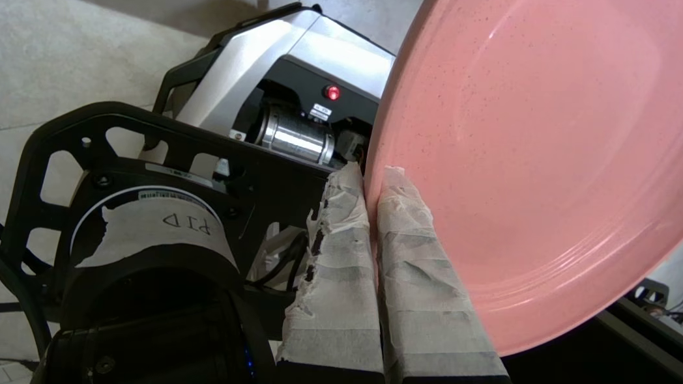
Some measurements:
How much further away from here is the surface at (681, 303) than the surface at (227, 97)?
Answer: Roughly 1.815 m.
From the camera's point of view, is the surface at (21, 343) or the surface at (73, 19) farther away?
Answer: The surface at (21, 343).
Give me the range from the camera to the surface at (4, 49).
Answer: Roughly 0.805 m.
